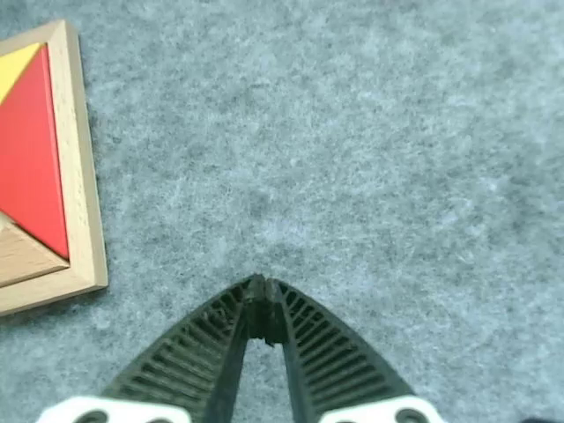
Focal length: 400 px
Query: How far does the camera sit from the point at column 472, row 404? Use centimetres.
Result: 12.5
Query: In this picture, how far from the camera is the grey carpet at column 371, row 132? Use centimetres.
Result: 14.5
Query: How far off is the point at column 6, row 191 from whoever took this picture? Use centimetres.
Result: 15.9
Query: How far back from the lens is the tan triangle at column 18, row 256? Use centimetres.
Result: 15.2
